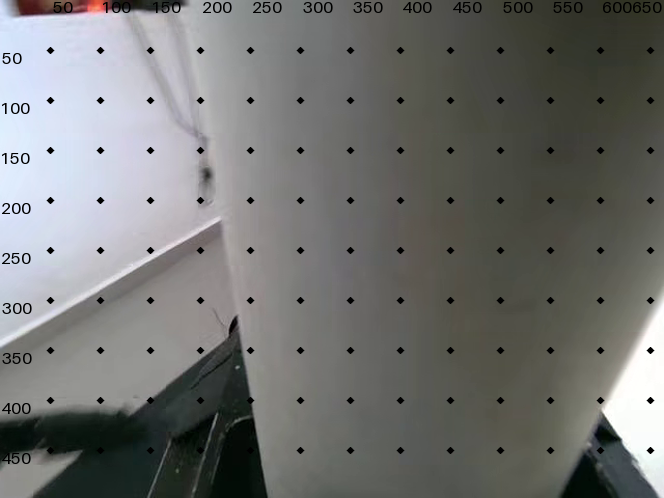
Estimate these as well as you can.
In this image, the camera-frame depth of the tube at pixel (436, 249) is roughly 46 mm.
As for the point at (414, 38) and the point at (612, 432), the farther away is the point at (612, 432).
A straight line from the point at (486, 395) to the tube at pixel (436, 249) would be 23 mm long.
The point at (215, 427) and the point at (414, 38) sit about 57 mm from each other.
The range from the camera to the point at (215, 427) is 61 mm.
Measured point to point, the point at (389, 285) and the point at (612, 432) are 48 mm apart.
